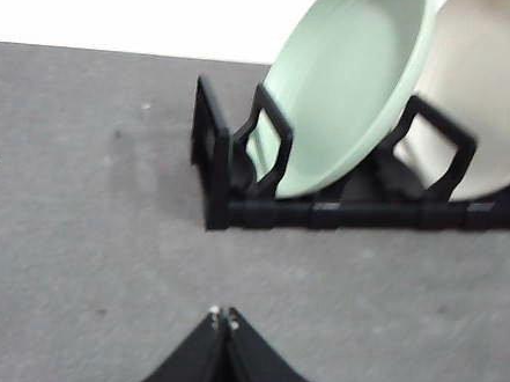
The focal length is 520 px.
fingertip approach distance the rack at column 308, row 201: 10.8 in
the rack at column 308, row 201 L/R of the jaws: right
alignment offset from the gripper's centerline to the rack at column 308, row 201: right 2.5 in, down 2.2 in
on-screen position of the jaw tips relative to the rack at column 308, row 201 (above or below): below
